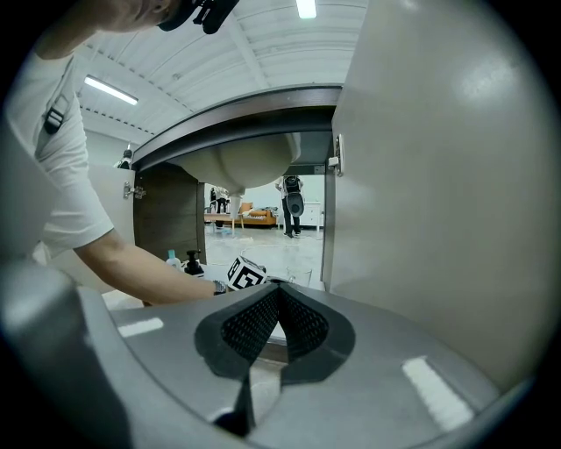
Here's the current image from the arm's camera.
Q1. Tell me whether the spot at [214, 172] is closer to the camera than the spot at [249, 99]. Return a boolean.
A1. False

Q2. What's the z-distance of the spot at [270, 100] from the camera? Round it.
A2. ~8in.

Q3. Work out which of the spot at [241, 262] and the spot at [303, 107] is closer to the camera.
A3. The spot at [303, 107].

